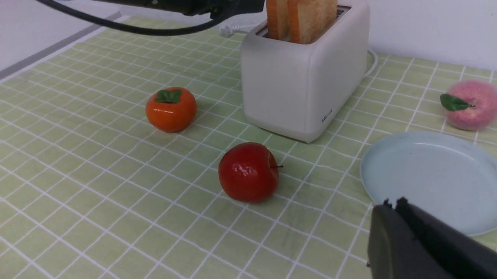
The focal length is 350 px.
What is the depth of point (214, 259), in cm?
42.6
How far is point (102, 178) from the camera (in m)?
0.56
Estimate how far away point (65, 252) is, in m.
0.46
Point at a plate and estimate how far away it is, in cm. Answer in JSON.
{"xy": [425, 167], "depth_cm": 50.3}
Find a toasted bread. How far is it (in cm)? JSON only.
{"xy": [275, 22], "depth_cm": 48.2}
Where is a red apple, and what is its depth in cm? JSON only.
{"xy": [249, 173], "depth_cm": 44.3}
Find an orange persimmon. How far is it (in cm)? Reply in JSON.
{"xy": [171, 104], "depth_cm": 59.7}
